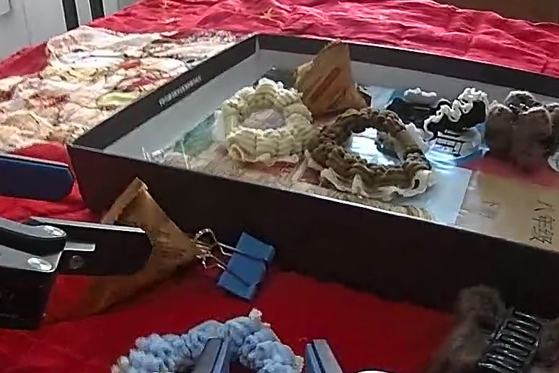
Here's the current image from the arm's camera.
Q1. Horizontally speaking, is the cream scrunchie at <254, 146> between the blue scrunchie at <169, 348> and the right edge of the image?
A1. yes

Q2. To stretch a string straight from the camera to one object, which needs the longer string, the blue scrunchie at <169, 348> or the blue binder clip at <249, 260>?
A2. the blue binder clip

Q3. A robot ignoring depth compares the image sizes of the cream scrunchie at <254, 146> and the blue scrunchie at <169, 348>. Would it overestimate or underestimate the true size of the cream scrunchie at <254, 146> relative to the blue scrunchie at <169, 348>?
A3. underestimate

